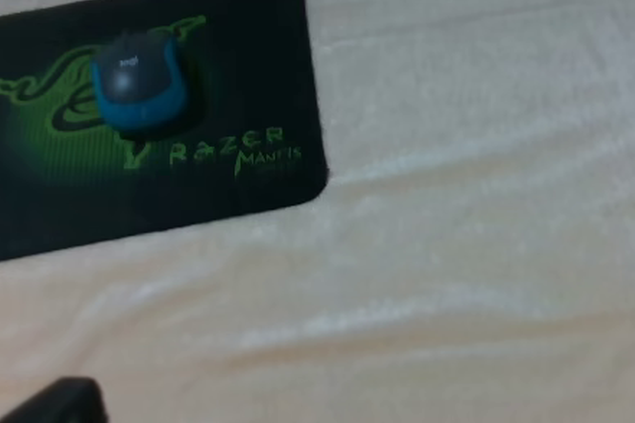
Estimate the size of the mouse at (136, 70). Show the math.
Physical size ≈ 6.1 cm
Edges: (128, 35), (150, 129)
Apparent size = √((150 − 128)² + (129 − 35)²) = 97 px
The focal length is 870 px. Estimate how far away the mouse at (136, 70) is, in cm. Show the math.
Distance = focal length × physical size / apparent size = 870 × 6.1 / 97 = 54.7 cm
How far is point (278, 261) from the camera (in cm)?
47.9
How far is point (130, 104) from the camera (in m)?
0.540
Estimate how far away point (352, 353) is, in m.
0.434
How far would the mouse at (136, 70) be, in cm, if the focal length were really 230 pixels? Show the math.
Distance = focal length × physical size / apparent size = 230 × 6.1 / 97 = 14.5 cm
